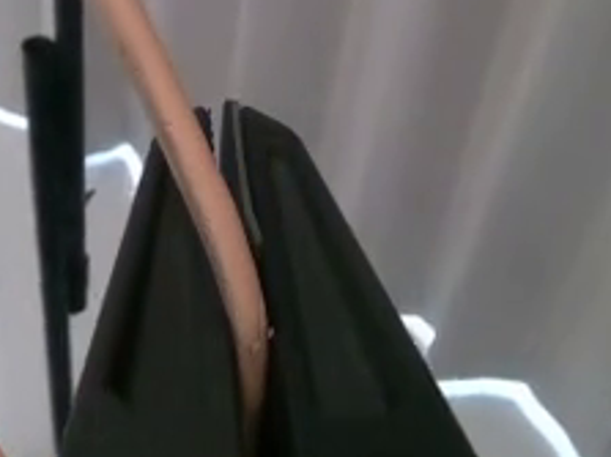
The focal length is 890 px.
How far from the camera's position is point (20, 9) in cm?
155.0

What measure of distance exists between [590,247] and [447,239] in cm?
20.6

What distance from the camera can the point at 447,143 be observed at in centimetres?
123.8

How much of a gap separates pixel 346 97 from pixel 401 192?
0.523 feet

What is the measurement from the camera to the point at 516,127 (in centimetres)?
113.8

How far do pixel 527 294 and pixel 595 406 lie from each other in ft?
0.59

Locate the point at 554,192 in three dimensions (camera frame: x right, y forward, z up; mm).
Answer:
(301, 1178, 47)

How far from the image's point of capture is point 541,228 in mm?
1223

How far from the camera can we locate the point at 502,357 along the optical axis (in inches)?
56.30

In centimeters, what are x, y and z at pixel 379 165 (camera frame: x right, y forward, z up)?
(10.0, 131.3, 9.2)

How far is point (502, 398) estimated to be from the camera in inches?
56.97

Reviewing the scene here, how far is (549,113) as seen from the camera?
110.5 cm

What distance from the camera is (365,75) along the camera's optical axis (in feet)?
4.10

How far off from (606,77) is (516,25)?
0.375ft

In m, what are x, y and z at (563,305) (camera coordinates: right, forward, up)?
(0.336, 1.287, -0.099)

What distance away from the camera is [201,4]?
4.395ft
